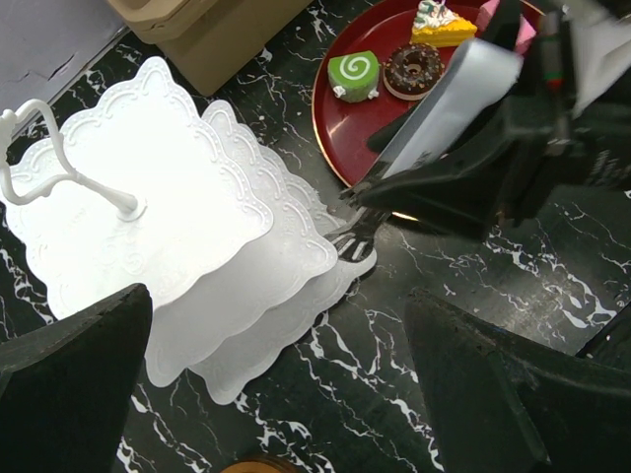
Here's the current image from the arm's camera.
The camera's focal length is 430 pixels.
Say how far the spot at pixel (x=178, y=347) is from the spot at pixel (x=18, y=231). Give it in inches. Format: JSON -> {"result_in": 6}
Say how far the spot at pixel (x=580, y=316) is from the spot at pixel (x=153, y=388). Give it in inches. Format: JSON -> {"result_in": 19}
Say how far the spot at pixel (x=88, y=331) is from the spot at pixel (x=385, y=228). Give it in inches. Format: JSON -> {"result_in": 17}
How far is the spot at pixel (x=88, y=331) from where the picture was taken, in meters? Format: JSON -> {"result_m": 0.10}
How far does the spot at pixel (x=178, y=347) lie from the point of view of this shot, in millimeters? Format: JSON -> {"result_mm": 359}
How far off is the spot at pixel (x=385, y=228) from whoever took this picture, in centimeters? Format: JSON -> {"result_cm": 51}
